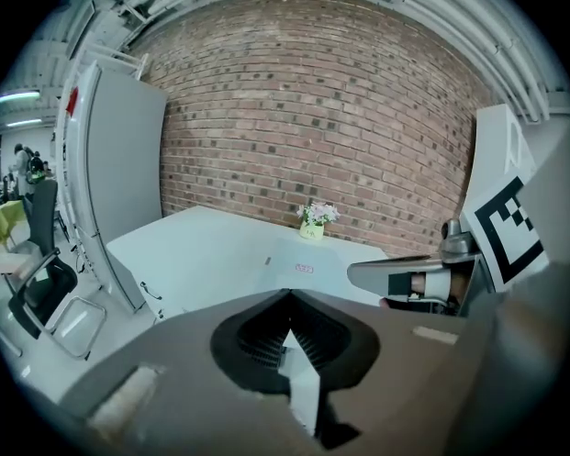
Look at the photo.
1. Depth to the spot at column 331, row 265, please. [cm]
42.7 cm
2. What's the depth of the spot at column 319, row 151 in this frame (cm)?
63.1 cm
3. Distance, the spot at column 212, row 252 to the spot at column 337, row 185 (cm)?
65.6 cm
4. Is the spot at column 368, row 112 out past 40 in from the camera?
Nope
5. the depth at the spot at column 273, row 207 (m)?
0.775 m
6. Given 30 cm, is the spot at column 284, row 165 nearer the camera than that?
Nope
